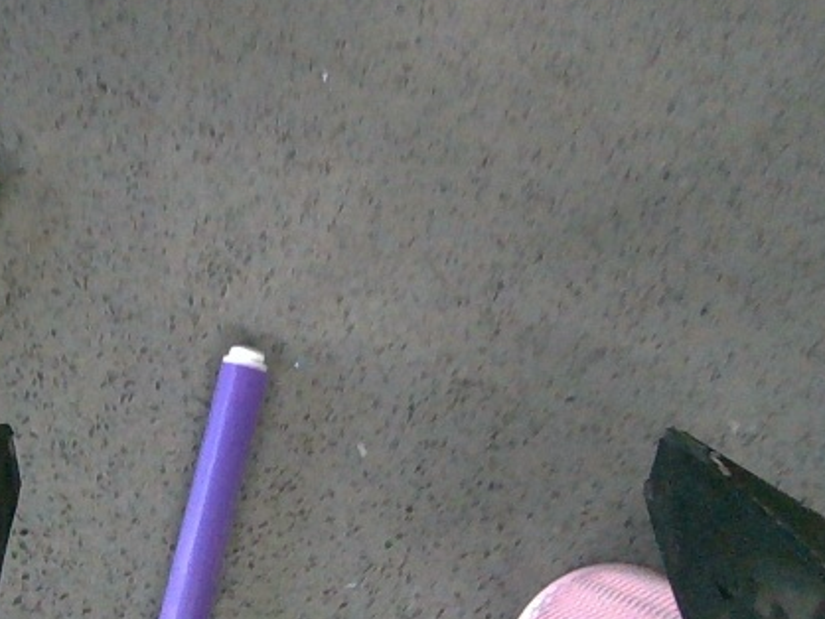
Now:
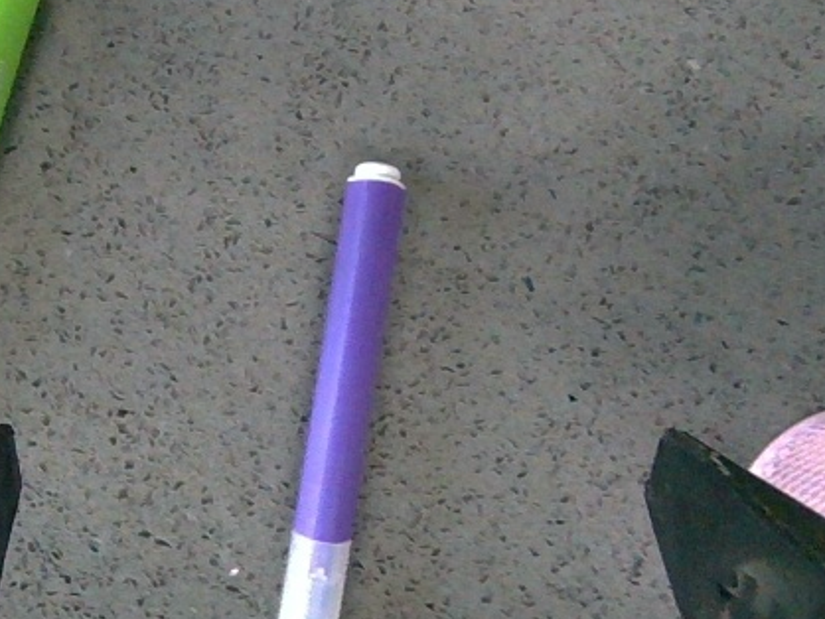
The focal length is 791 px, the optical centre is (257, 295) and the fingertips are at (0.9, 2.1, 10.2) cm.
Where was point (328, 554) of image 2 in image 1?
out of view
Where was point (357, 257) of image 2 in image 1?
[224, 417]
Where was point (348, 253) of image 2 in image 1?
[218, 414]
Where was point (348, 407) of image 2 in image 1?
[207, 538]
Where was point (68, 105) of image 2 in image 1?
[6, 276]
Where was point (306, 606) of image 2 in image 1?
out of view
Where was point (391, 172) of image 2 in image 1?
[257, 356]
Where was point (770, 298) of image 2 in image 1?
[547, 474]
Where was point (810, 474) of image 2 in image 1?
out of view
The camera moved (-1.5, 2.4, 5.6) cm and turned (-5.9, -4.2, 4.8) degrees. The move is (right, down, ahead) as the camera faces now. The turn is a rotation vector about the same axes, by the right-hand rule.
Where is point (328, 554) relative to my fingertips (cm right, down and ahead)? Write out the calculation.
Match in image 1: out of view, so can't triangulate
Depth by eye ≈ 19.3 cm
Right of the camera = (x - centre x) · depth / focal length = (328 - 257) · 19.3 / 791 = 1.7 cm
Down from the camera = (y - centre y) · depth / focal length = (554 - 295) · 19.3 / 791 = 6.3 cm
From the fingertips = (right, down, depth) - fingertips = (1.7, 6.3, 19.3) - (0.9, 2.1, 10.2) = (0.8, 4.2, 9.1) cm
Would the fingertips close on that exact spot? no
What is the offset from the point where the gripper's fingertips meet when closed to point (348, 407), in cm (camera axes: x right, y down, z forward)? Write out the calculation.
Match in image 1: (207, 538)
Lens distortion: small
Corrected for the turn = (207, 538) rotated by (5.9, 4.2, -4.8) degrees = (282, 452)
Disparity in x = 282 - 348 = -66 px
Pixels from centre = 282 - 257 = 25 px
Depth = (focal length · move right - pixels from centre · move ahead) / disparity = (791 · (-1.5) - 25 · 5.6) / (-66) = (-1186.5 - 140) / (-66) = -1326.5 / (-66) = 20.1 cm
Right of the camera = (x - centre x) · depth / focal length = (348 - 257) · 20.1 / 791 = 2.3 cm
Down from the camera = (y - centre y) · depth / focal length = (407 - 295) · 20.1 / 791 = 2.8 cm
From the fingertips = (right, down, depth) - fingertips = (2.3, 2.8, 20.1) - (0.9, 2.1, 10.2) = (1.4, 0.7, 9.9) cm
Would the fingertips close on that exact spot? no
